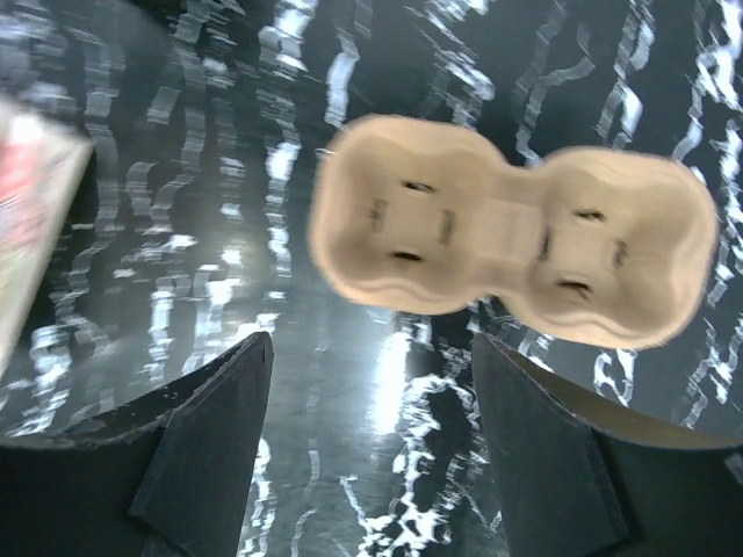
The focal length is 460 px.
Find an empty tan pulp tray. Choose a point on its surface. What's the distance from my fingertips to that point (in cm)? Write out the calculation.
Where the fingertips would meet: at (370, 342), depth ~ 14.9 cm
Empty tan pulp tray: at (511, 233), depth ~ 24.6 cm
Forward = object depth - fingertip depth = 24.6 - 14.9 = 9.7 cm
Right of the fingertips ~ 7.5 cm
Down from the fingertips ~ -4.6 cm
Total distance = sqrt(forward**2 + right**2 + down**2) = sqrt(9.7**2 + 7.5**2 + (-4.6)**2) = 13.1 cm
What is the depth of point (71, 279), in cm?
36.2
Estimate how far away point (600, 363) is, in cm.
32.6
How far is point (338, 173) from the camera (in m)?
0.253
